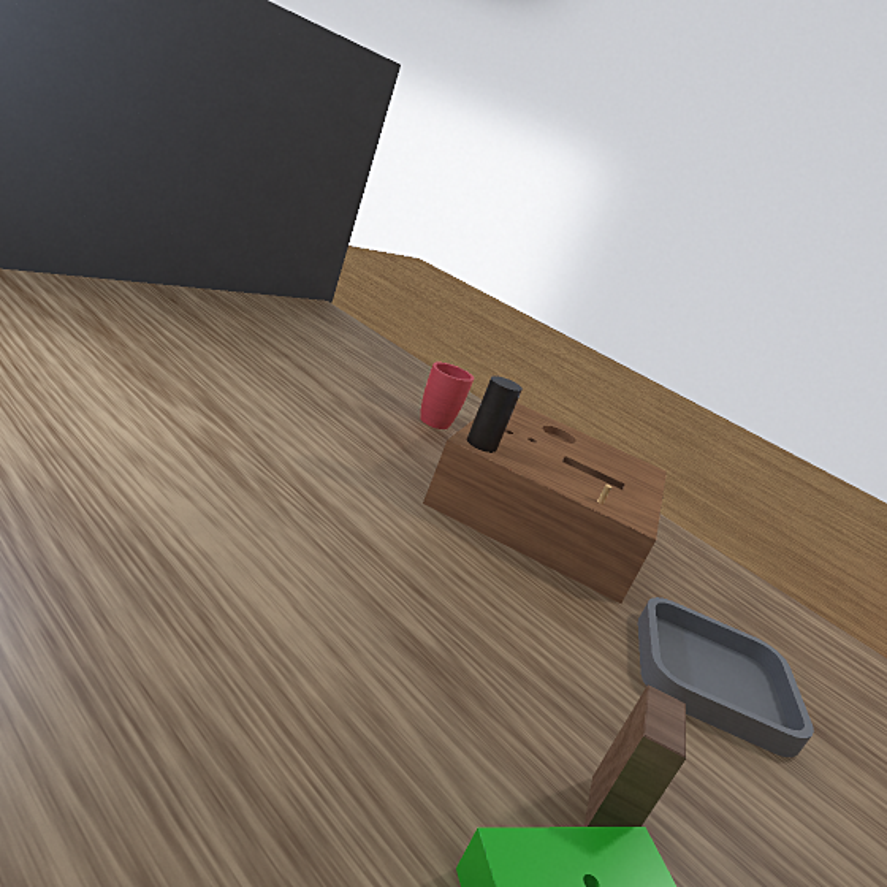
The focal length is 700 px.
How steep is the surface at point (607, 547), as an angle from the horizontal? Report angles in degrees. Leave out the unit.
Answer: 90
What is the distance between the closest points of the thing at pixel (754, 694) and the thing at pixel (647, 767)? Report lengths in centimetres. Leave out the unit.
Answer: 11.1
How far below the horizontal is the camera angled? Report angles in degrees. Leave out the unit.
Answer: 22
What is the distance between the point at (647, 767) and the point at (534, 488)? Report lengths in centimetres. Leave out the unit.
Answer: 29.3
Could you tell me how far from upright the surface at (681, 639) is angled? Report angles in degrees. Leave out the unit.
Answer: 90
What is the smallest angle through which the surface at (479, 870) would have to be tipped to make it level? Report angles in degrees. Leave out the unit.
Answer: 90
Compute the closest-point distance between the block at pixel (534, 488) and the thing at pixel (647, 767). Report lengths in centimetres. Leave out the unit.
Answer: 21.9
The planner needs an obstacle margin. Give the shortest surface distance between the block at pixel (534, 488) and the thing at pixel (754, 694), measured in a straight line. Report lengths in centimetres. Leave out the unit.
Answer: 1.9
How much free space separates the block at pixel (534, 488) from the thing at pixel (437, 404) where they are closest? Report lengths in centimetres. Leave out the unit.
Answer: 4.3
